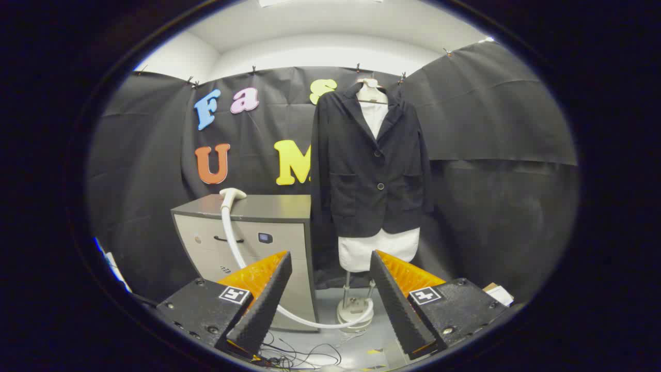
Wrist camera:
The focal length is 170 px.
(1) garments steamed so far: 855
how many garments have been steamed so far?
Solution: 855 garments
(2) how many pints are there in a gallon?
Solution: 8 pints
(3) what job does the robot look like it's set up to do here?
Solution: steaming clothes
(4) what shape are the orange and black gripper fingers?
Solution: they're wedge-shaped, narrowing to a point.
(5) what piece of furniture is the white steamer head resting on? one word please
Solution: cabinet
(6) I need to know which is nearer the camera, the cabinet at <258, 232> or the white shirt at <380, 245>.
Solution: The cabinet.
